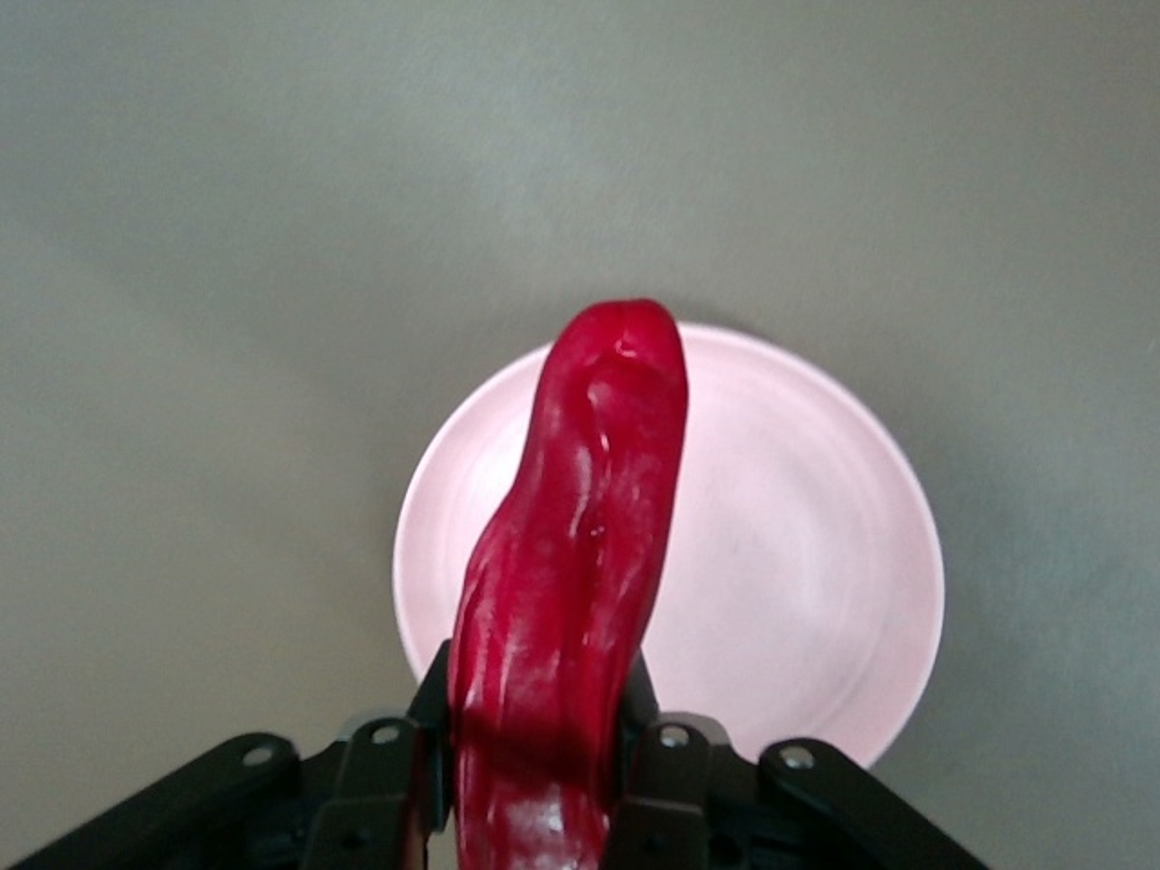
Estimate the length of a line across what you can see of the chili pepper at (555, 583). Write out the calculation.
Real size ≈ 3.2 cm
Edges: (469, 566), (652, 604)
Size in pixels = √((652 − 469)² + (604 − 566)²) = 187 px
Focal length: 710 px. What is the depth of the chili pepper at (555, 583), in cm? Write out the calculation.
Distance = focal length × real size / size in pixels = 710 × 3.2 / 187 = 12.1 cm
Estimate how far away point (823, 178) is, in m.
0.24
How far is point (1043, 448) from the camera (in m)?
0.25
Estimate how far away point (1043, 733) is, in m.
0.27
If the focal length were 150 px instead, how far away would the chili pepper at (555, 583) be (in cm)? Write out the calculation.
Distance = focal length × real size / size in pixels = 150 × 3.2 / 187 = 2.6 cm
